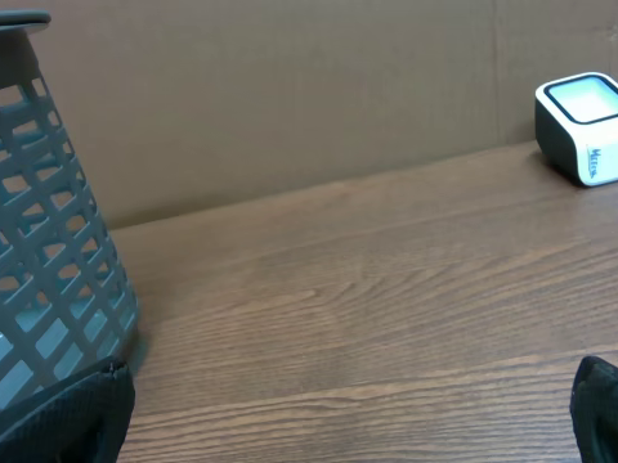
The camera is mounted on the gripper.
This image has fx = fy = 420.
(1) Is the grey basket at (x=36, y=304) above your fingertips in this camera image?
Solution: Yes
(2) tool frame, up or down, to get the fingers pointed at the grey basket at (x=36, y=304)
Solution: Down
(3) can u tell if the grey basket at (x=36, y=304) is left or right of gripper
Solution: Left
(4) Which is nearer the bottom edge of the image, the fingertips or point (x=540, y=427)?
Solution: Point (x=540, y=427)
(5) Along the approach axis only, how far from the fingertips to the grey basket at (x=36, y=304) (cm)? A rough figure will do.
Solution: 15 centimeters
